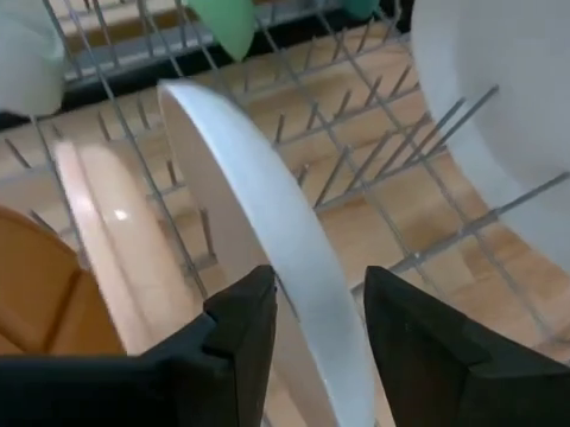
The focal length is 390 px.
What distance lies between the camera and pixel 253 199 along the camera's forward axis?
12.2cm

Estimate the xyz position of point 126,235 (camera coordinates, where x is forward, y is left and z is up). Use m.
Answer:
(0.128, 0.054, -0.007)

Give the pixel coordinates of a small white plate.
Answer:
[245, 203]

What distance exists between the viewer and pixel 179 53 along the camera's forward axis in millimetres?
363

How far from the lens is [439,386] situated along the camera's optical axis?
65 millimetres

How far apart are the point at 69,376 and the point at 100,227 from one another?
0.10 m

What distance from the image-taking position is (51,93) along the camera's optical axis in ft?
0.81

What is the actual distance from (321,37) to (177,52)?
0.16 meters

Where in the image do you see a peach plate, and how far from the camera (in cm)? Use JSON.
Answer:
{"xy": [115, 248], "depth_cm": 12.5}

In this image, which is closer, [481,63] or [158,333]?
[158,333]

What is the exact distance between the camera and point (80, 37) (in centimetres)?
33.2

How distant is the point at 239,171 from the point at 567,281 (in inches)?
15.88

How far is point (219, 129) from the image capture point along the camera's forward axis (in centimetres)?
13.3

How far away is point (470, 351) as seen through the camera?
6.2 cm

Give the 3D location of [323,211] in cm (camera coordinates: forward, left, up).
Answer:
(36.9, -3.6, 0.2)

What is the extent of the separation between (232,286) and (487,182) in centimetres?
27.9

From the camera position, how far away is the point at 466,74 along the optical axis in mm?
277

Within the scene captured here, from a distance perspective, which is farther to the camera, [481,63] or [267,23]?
[267,23]
